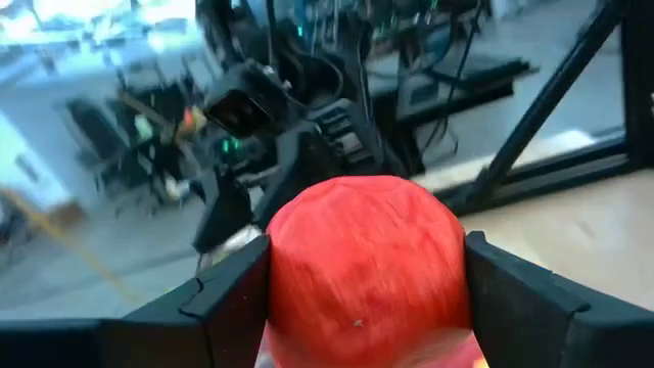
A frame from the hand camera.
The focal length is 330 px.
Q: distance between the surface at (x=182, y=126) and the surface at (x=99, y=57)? Just about 143.9 cm.
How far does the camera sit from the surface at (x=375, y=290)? Maybe 8.4 cm.
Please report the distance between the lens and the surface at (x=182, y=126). I'd estimate 423.7 cm.
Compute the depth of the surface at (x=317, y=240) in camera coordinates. About 9.2 cm from the camera.
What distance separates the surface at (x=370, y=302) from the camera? Roughly 8.4 cm from the viewpoint.
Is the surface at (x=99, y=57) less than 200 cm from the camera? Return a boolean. False
